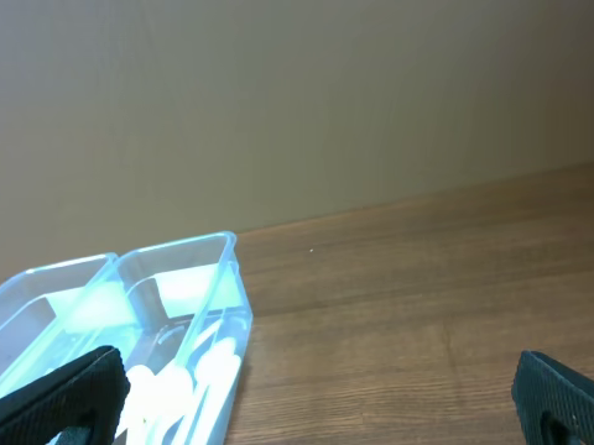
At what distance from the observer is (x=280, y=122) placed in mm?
575

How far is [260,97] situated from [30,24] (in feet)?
1.018

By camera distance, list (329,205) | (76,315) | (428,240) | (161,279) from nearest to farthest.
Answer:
(76,315) → (161,279) → (428,240) → (329,205)

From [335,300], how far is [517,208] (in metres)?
0.277

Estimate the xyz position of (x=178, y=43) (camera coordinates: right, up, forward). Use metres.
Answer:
(-0.155, 0.236, 0.536)

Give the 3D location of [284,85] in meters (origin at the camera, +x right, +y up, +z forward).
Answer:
(-0.017, 0.187, 0.551)

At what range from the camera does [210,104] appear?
57.1cm

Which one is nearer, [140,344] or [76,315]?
[76,315]

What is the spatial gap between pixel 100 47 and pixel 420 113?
44.2cm

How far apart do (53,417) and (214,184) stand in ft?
1.867

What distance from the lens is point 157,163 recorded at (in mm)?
619

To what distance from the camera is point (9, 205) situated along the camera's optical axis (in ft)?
2.214

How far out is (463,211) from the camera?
0.532 metres

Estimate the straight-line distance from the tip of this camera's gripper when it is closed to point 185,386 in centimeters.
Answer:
24.0

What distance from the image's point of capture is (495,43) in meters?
0.504

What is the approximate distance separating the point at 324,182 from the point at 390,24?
9.20 inches

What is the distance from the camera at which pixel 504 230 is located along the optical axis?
466mm

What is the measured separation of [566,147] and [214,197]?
1.742 ft

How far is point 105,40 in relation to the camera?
541 mm

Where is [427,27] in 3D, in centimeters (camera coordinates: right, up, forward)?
(16.7, 25.0, 50.2)

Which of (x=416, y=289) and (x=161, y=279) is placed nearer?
(x=416, y=289)

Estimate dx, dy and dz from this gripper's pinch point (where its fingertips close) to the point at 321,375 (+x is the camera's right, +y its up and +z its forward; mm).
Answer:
(16, -96, 246)

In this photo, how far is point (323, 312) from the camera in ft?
1.368

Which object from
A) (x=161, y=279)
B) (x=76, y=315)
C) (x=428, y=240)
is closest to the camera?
(x=76, y=315)

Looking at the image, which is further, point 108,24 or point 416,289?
point 108,24

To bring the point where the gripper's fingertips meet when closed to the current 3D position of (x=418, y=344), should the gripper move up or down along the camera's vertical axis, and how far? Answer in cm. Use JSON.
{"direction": "down", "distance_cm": 7.1}

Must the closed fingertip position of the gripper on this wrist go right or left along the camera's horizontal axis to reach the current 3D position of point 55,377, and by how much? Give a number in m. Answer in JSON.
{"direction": "left", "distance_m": 0.050}
